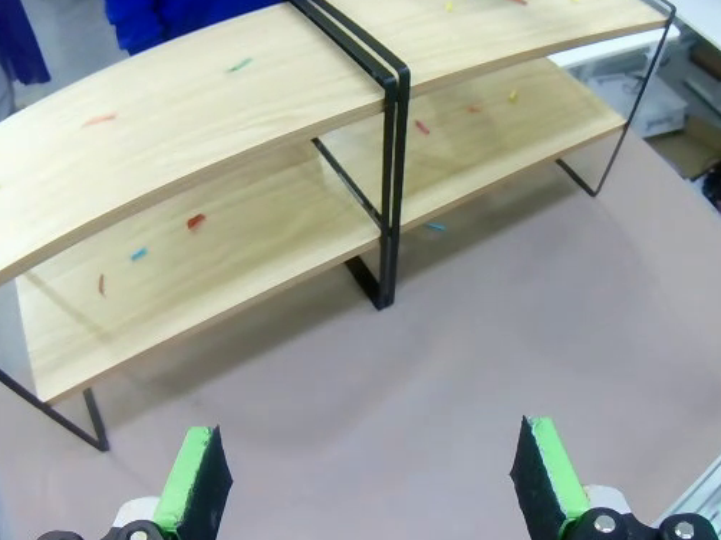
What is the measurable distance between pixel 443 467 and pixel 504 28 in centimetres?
48.0

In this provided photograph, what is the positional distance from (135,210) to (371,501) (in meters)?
0.402

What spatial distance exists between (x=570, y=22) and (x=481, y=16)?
100mm

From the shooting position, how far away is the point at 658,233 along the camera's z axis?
2.462 ft

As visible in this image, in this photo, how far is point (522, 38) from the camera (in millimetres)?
452

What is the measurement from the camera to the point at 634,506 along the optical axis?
0.532m

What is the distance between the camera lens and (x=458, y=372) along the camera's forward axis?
0.632m

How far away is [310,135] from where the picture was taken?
1.274 feet

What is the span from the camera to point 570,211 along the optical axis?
2.522 ft

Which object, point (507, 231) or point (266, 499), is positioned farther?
point (507, 231)

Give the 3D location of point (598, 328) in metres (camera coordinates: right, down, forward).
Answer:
(0.326, 0.077, 0.662)

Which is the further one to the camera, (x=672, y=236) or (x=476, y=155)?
(x=672, y=236)

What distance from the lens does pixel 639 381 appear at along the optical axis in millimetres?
620

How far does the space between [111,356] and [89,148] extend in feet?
0.687

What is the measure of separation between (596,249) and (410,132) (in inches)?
13.33

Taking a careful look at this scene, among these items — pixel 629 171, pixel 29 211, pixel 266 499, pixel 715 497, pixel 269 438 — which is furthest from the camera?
pixel 629 171

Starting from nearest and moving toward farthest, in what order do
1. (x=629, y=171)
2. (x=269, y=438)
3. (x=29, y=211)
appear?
(x=29, y=211) < (x=269, y=438) < (x=629, y=171)

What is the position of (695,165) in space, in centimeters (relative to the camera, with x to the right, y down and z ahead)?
(137.5, -44.5, 181.2)

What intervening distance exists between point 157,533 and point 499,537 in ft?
1.766

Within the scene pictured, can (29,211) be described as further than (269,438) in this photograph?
No

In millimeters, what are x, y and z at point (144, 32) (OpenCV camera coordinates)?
(-382, -426, 809)

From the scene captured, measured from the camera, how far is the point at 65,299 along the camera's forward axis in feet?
1.664

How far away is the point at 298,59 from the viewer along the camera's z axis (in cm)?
42.6
